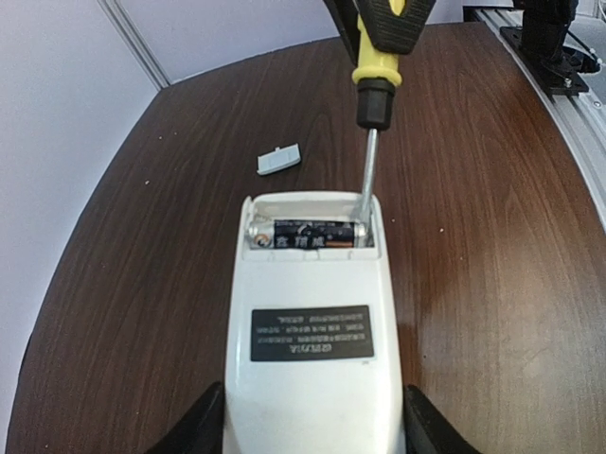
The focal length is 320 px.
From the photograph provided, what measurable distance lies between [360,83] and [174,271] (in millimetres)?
274

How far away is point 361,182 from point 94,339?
34.4 centimetres

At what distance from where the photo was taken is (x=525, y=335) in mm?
182

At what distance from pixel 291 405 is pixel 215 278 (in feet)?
0.743

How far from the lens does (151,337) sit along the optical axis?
0.903 ft

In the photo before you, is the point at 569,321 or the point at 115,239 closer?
the point at 569,321

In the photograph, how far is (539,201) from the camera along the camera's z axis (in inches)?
9.03

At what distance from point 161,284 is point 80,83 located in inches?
18.81

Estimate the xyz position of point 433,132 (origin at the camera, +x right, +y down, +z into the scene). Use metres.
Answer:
(0.129, -0.109, 0.308)

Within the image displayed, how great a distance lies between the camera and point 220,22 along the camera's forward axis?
1.816 ft

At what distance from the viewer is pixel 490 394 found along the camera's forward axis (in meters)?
0.171

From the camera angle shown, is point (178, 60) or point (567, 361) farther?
point (178, 60)

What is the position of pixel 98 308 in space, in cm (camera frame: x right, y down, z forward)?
(-25.8, 8.7, 32.0)

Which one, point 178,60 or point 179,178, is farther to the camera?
point 178,60

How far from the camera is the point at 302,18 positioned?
53.9cm

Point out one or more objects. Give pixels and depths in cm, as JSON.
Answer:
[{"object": "dark wooden tabletop", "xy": [473, 237], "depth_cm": 23.4}]

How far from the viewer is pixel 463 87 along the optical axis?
0.336 m

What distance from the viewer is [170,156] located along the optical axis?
0.441 m
